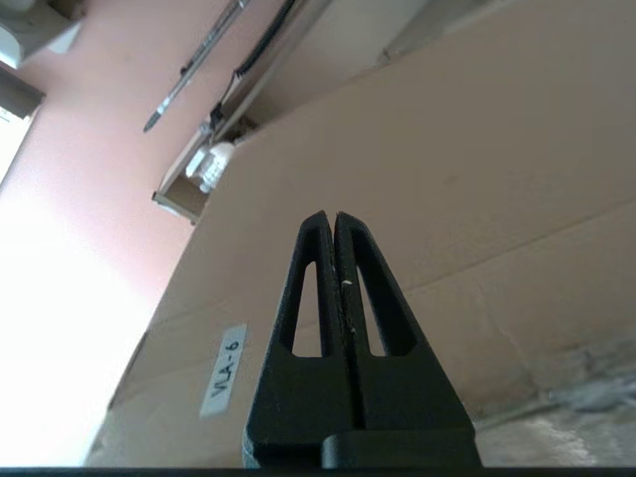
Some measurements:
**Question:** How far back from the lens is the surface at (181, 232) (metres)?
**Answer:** 1.679m

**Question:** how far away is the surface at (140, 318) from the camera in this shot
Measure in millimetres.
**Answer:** 1884mm

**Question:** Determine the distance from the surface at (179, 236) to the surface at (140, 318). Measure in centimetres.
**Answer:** 48.5cm

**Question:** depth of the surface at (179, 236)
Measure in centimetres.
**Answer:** 168.6cm

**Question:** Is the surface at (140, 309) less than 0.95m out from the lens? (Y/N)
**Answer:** N

